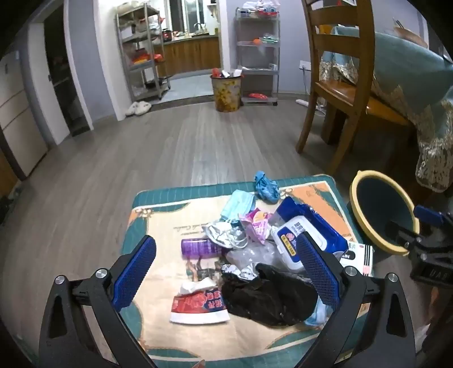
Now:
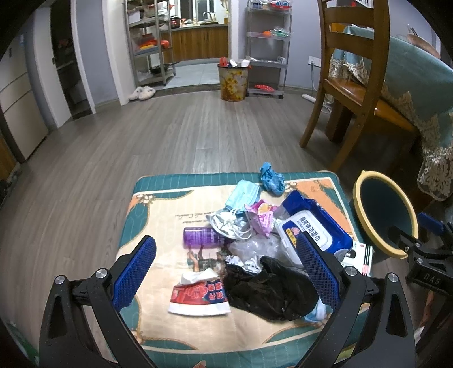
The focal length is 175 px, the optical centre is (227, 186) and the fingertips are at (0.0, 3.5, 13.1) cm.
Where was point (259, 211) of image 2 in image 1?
[255, 219]
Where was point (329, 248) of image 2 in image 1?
[326, 250]
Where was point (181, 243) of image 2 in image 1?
[180, 254]
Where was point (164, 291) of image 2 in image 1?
[165, 302]
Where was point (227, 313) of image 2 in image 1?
[227, 320]
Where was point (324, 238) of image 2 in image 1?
[318, 242]
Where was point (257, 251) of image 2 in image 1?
[253, 258]
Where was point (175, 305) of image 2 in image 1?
[175, 314]
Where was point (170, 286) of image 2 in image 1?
[171, 296]
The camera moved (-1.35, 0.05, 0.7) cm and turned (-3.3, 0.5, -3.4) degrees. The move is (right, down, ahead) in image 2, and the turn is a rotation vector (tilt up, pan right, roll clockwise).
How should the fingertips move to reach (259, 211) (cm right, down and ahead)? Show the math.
Match in image 1: (255, 219)
Lens distortion: small
With the camera's turn undone = (255, 219) rotated by (3.3, -0.5, 3.4) degrees = (251, 210)
Disparity in x = 251 - 259 = -8 px, too small to triangulate
Depth ≈ 29.5 cm
Right of the camera ≈ 5.7 cm
Down from the camera ≈ 4.3 cm
From the fingertips = (right, down, depth) - fingertips = (5.7, 4.3, 29.5) - (0.0, 3.5, 13.1) = (5.7, 0.8, 16.4) cm
Between the fingers? no
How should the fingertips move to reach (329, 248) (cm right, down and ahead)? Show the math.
Match in image 1: (326, 250)
Lens distortion: too large to triangulate
Depth ≈ 18.5 cm
Right of the camera ≈ 13.2 cm
Down from the camera ≈ 7.9 cm
From the fingertips = (right, down, depth) - fingertips = (13.2, 7.9, 18.5) - (0.0, 3.5, 13.1) = (13.2, 4.4, 5.4) cm
Between the fingers? no
